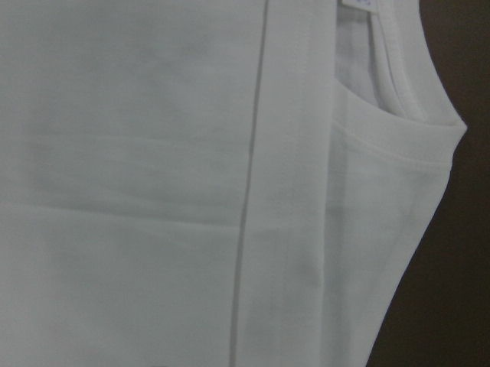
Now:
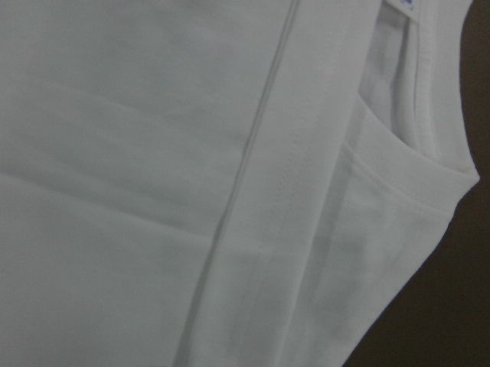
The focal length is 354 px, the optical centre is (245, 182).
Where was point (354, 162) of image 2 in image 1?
[351, 140]
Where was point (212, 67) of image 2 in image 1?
[217, 93]
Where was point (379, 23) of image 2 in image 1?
[344, 22]
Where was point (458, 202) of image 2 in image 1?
[453, 152]
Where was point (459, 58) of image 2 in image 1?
[423, 31]
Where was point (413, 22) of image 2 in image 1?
[373, 14]
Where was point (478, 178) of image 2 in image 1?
[465, 128]
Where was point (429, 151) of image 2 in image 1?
[416, 114]
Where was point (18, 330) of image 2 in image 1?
[115, 328]
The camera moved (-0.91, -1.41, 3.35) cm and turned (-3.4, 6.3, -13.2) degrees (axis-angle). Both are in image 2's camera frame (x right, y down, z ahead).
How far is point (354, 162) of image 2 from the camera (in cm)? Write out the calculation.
In image 1: (351, 140)
Lens distortion: small
Corrected for the turn = (351, 140) rotated by (3.4, -6.3, 13.2) degrees = (320, 141)
Parallax in x = 320 − 354 = -34 px
Pixels from centre = 320 − 245 = 75 px
Depth = (focal length × move right − pixels from centre × move ahead) / parallax = (354 × (-0.91) − 75 × 3.35) / (-34) = (-322.14 − 251.25) / (-34) = -573.39 / (-34) = 16.9 cm
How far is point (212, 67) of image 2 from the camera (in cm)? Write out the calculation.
In image 1: (217, 93)
Lens distortion: small
Corrected for the turn = (217, 93) rotated by (3.4, -6.3, 13.2) degrees = (201, 61)
Parallax in x = 201 − 212 = -11 px
Pixels from centre = 201 − 245 = -44 px
Depth = (focal length × move right − pixels from centre × move ahead) / parallax = (354 × (-0.91) − (-44) × 3.35) / (-11) = (-322.14 − (-147.4)) / (-11) = -174.74 / (-11) = 15.9 cm
